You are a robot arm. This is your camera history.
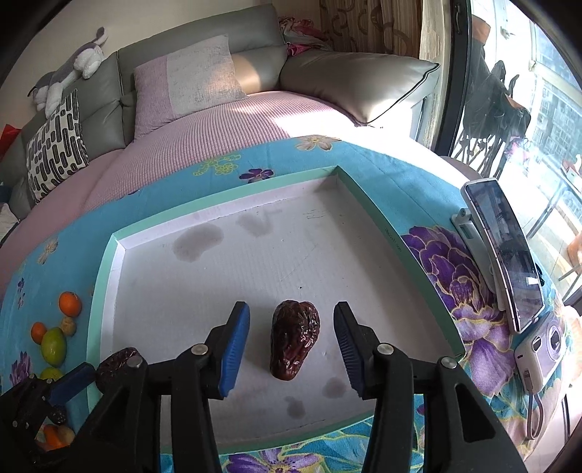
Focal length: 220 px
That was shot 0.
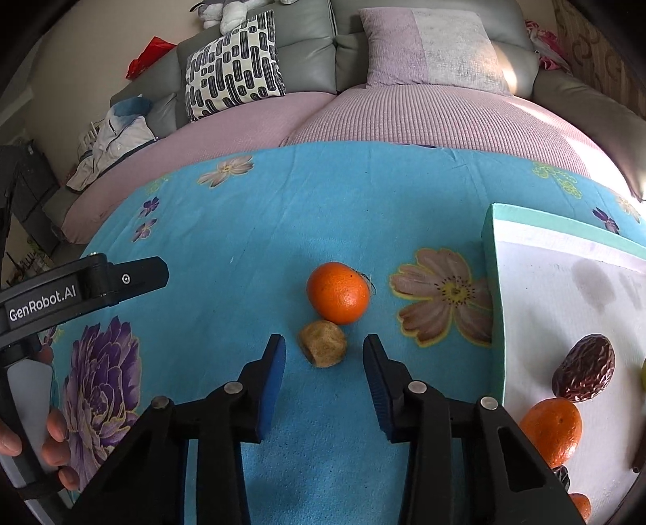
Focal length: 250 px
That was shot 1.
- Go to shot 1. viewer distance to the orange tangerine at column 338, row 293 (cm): 12.4
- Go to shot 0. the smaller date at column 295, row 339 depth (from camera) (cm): 13.2
